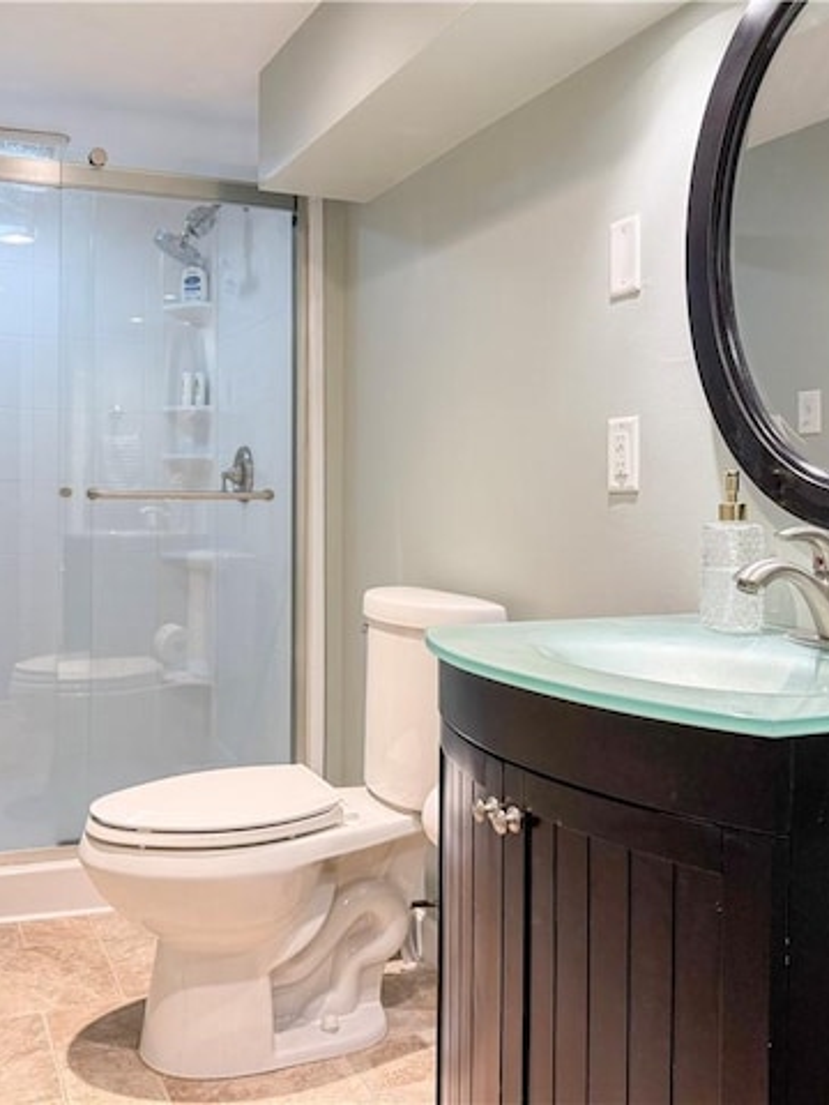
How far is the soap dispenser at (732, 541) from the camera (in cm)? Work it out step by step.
Endpoints: (734, 469), (732, 632)
Actual span ≈ 22.2 cm
Span in the image = √((734 − 732)² + (632 − 469)²) = 163 px
Focal length ≈ 1140 px
Distance from the camera = focal length × actual span ÷ span in the image = 1140 × 22.2 ÷ 163 = 155.3 cm
